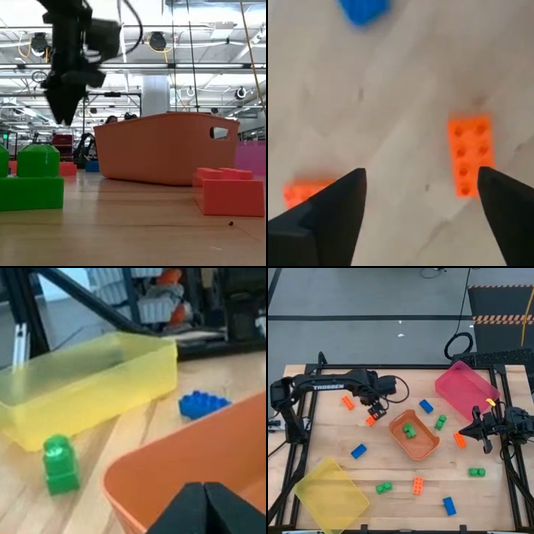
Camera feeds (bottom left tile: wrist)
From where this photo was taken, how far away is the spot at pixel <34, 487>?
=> ~455 millimetres.
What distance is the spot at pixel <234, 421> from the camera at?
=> ~369 millimetres.
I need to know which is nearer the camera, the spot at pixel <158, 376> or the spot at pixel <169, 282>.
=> The spot at pixel <158, 376>.
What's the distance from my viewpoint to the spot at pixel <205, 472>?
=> ~368 millimetres.
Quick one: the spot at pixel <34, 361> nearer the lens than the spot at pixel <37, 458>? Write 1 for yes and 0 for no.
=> 0
